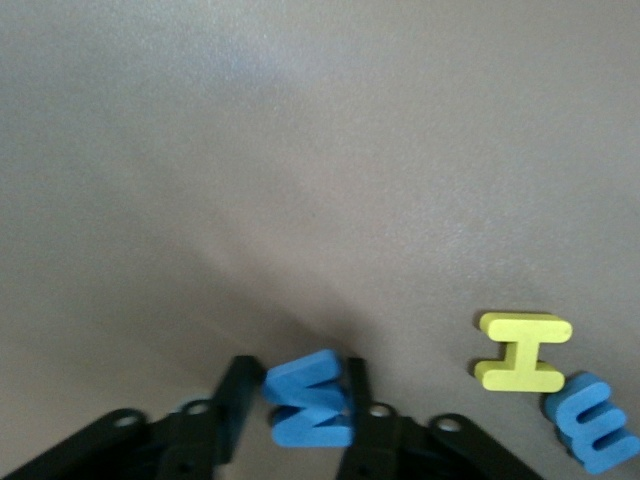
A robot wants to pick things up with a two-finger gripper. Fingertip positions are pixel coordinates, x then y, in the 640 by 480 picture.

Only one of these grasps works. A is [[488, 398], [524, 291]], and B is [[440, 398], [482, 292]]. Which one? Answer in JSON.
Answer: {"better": "A", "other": "slips"}

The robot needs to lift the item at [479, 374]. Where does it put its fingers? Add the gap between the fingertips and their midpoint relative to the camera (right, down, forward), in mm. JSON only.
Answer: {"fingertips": [[448, 348], [587, 352]], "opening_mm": 55, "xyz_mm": [76, 42, 151]}

